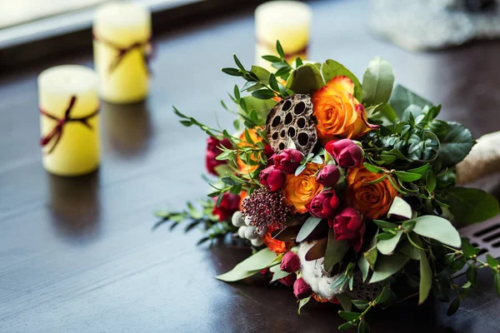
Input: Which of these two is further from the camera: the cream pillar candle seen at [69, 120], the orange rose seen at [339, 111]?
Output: The cream pillar candle, I'd say.
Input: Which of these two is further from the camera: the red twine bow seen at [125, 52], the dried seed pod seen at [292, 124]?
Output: The red twine bow, I'd say.
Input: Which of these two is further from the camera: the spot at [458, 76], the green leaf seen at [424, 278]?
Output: The spot at [458, 76], I'd say.
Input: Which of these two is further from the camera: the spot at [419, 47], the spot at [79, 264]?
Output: The spot at [419, 47], I'd say.
